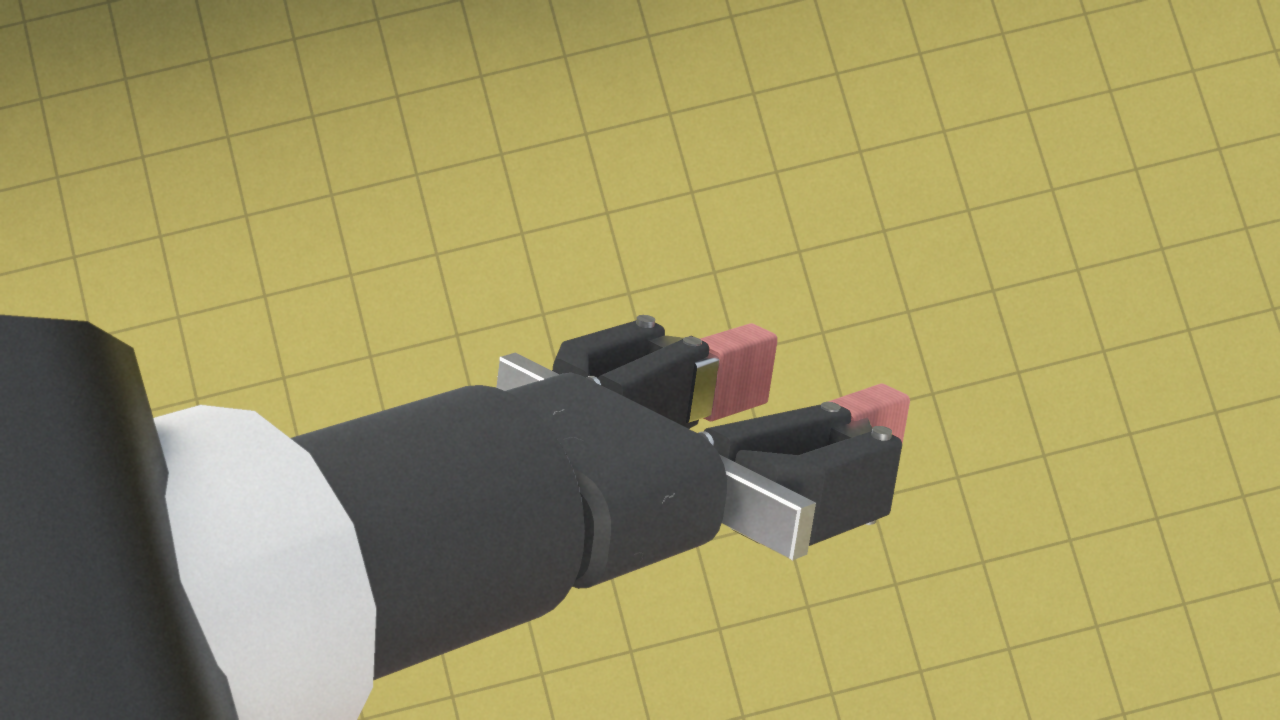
- pixel (858, 440) z distance from camera: 665 millimetres
- pixel (207, 704) z distance from camera: 522 millimetres
- Euclidean pixel (71, 323)–pixel (323, 461): 70 millimetres
- measured depth of pixel (198, 505): 545 millimetres
- excess range of pixel (709, 431) relative to pixel (71, 323): 126 millimetres
- distance camera to pixel (198, 690): 520 millimetres
